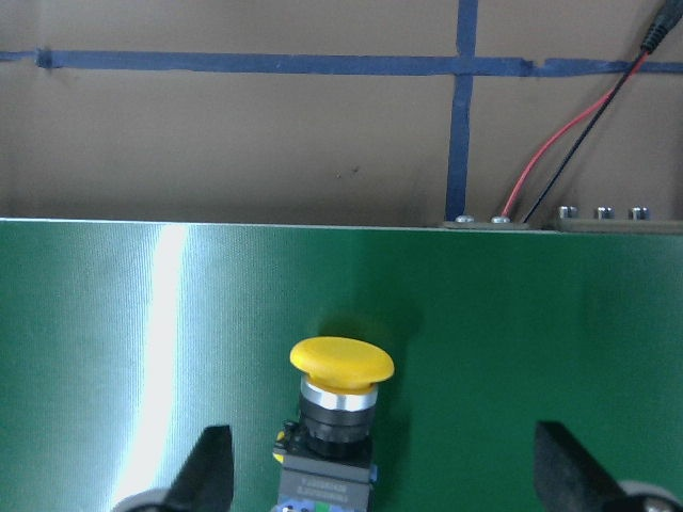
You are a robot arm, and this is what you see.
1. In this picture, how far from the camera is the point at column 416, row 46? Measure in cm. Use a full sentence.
Measured from the camera, the point at column 416, row 46 is 26.6 centimetres away.
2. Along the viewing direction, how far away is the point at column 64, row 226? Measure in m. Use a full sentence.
The distance from the camera to the point at column 64, row 226 is 0.215 metres.
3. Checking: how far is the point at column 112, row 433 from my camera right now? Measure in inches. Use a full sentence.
The z-distance from the camera to the point at column 112, row 433 is 8.6 inches.
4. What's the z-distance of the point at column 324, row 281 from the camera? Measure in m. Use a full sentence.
The point at column 324, row 281 lies at roughly 0.208 metres from the camera.
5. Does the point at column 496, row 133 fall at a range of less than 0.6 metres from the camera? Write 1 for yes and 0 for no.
1
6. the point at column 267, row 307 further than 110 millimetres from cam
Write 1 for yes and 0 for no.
1
